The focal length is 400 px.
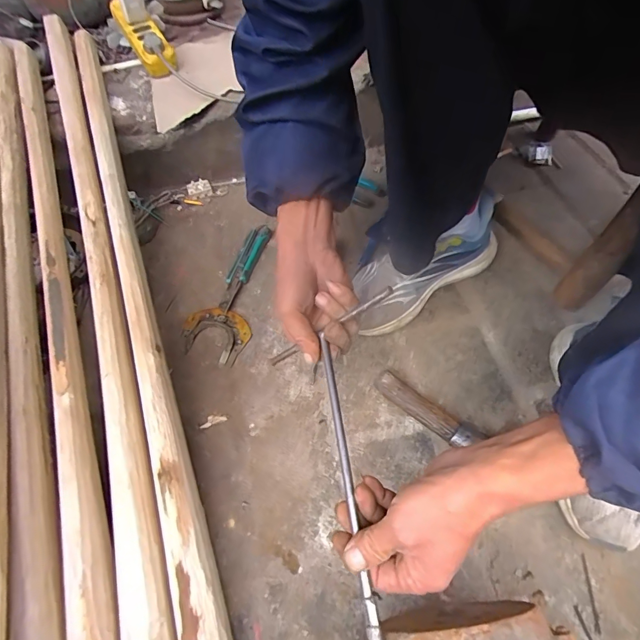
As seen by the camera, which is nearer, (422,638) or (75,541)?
(422,638)

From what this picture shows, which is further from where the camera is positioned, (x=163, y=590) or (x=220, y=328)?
(x=220, y=328)

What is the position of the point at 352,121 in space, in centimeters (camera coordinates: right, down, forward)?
(3.7, -22.6, 44.9)

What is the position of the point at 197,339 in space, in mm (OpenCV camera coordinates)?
(-186, 29, 602)

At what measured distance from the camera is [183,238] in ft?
2.412

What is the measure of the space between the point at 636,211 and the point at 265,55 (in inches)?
17.57

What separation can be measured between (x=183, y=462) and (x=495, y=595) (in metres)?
0.365

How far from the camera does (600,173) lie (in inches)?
31.36

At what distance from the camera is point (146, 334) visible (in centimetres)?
50.3

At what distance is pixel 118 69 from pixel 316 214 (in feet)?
2.027

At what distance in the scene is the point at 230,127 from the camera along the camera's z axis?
0.734 meters

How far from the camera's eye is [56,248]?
55.6cm

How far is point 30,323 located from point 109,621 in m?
0.361

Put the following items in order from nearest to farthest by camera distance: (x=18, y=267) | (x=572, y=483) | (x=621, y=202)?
(x=572, y=483)
(x=18, y=267)
(x=621, y=202)

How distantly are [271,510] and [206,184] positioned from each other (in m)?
0.614

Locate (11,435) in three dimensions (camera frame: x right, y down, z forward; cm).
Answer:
(-34.1, 12.7, 43.5)

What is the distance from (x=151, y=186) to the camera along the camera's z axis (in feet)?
2.501

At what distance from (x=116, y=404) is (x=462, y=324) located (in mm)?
487

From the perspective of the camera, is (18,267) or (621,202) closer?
(18,267)

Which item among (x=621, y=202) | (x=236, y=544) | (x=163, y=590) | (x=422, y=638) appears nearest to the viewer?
(x=422, y=638)

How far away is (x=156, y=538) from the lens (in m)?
0.424

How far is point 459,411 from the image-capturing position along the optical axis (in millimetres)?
529

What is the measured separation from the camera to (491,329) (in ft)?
1.947
